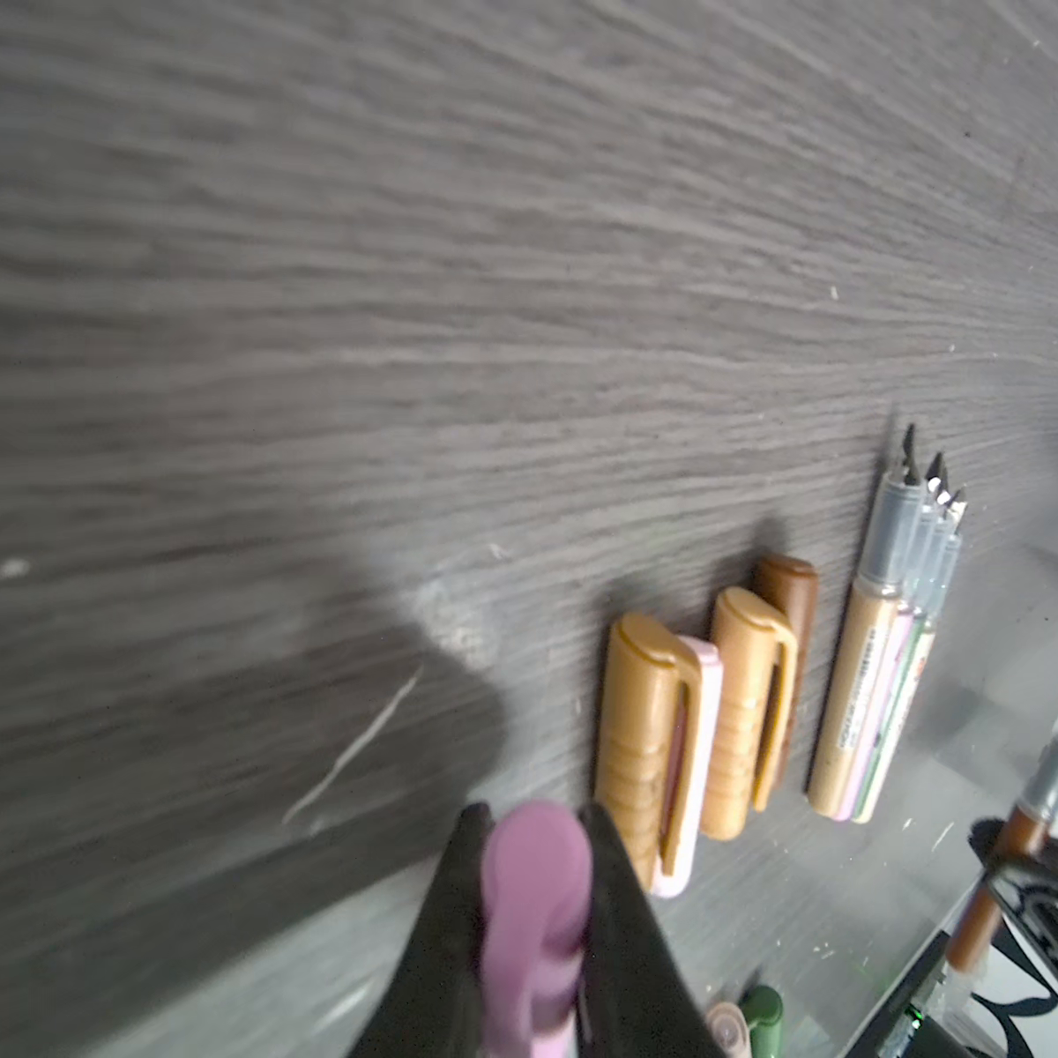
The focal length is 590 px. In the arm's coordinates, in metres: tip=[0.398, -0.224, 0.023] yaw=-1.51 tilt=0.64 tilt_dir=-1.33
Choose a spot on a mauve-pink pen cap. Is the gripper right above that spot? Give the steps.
Mauve-pink pen cap: at (532, 880)
Going straight down, the gripper lands at: (489, 803)
Offset right in the picture ≈ -0.013 m (measured parallel to the ground, though from here the point appears right of the landing spot)
Offset up in the picture ≈ 0.022 m (measured parallel to the ground, though from here the point appears below the landing spot)
Picture right, in the arm's axes = (cos(yaw), sin(yaw)) = (cos(-1.51), sin(-1.51)) = (0.061, -0.998)
Picture up, in the arm's axes = (-sin(yaw), cos(yaw)) = (0.998, 0.061)
Move = offset right × picture right + offset up × picture up = -0.013 × (0.061, -0.998) + 0.022 × (0.998, 0.061) = (0.021, 0.014) m
Goal = tip + move = (0.398, -0.224) + (0.021, 0.014) = (0.419, -0.210) m
Length of the move = √(0.021² + 0.014²) = 0.025 m
Lined up (within 0.02 m)? 0.025 ≥ 0.02, so no
